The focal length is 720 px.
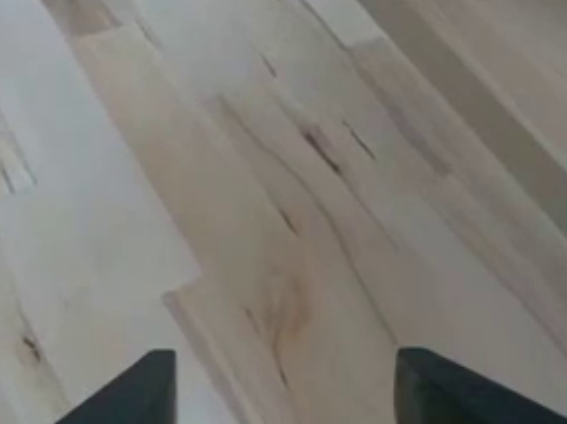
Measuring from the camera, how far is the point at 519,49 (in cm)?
17.0

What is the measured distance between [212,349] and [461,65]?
0.151 metres

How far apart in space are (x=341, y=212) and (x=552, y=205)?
170mm

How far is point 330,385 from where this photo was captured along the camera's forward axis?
10.75 inches

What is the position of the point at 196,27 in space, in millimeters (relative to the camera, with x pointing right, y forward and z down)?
(-46, 377, -95)

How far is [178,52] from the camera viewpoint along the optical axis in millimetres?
364

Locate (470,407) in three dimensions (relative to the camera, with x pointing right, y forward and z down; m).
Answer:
(0.021, 0.083, 0.022)

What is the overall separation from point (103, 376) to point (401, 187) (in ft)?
0.526

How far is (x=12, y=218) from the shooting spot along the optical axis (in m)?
0.288

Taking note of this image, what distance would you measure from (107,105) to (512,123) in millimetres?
220

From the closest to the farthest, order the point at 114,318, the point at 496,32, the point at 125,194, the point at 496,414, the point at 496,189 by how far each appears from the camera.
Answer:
the point at 496,414 < the point at 496,32 < the point at 114,318 < the point at 125,194 < the point at 496,189

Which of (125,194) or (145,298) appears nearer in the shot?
(145,298)

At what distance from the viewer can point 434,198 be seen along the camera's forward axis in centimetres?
33.7

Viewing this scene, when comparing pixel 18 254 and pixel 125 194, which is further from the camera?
pixel 125 194

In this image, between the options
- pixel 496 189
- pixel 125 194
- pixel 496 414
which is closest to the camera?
pixel 496 414

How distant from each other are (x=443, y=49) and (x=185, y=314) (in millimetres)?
153

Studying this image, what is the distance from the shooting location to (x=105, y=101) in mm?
336

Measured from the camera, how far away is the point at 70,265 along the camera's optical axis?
0.281m

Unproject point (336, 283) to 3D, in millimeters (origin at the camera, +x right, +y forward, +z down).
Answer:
(21, 301, 30)

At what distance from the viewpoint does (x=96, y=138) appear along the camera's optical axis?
0.321 meters

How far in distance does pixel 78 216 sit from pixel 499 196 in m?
0.191

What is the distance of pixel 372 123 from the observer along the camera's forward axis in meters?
0.359

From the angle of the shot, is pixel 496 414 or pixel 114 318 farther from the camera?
pixel 114 318
